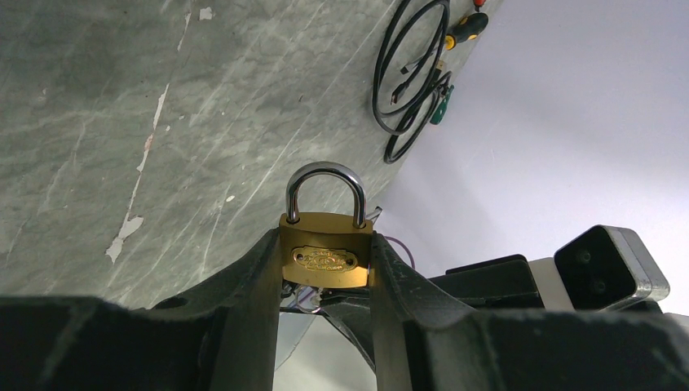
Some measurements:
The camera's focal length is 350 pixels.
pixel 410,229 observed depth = 81 cm
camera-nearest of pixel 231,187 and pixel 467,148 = Pixel 231,187
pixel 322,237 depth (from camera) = 14 cm
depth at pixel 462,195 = 75 cm
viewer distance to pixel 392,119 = 48 cm
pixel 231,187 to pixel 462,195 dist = 59 cm
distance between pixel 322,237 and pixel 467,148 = 66 cm
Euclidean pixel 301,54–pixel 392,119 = 26 cm
